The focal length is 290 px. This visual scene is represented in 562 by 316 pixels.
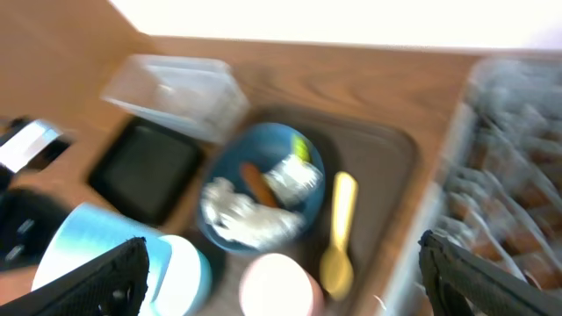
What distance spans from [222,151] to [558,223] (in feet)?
1.43

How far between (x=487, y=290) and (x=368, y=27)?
0.51 m

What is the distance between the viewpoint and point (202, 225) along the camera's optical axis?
0.42 meters

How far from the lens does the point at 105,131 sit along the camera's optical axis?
755mm

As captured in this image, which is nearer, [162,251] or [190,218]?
[162,251]

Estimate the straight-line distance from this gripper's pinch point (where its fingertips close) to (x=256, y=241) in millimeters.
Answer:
298

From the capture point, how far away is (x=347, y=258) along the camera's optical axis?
1.175 feet

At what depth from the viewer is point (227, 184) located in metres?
0.44

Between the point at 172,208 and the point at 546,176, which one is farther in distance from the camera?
the point at 172,208

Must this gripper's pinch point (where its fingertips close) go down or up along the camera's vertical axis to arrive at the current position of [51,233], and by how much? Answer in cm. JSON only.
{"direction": "down", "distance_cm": 3.3}

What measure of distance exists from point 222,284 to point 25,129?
30.5 cm

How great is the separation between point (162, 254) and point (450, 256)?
8.83 inches

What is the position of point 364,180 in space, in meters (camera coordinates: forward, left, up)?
(0.403, -0.122, -0.034)

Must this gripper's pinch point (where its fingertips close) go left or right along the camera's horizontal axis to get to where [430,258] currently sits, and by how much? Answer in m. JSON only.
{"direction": "right", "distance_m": 0.049}

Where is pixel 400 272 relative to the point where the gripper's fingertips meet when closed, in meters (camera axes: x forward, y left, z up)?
(0.155, -0.108, -0.067)

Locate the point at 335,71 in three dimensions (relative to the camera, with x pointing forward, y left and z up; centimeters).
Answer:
(52.7, -10.7, 15.7)

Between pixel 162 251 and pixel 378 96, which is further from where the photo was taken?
pixel 378 96

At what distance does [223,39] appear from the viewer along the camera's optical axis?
2.425ft

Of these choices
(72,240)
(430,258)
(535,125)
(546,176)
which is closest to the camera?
(430,258)

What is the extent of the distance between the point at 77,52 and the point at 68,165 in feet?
1.14

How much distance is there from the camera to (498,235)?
1.012ft

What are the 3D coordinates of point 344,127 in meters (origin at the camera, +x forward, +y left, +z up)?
(0.457, -0.106, 0.046)

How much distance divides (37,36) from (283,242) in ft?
2.87

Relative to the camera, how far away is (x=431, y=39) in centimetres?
45.1

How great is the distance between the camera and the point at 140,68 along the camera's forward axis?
681 millimetres

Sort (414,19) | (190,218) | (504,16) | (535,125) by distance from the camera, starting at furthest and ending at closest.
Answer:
(190,218) → (414,19) → (504,16) → (535,125)

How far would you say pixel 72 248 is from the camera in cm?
20.6
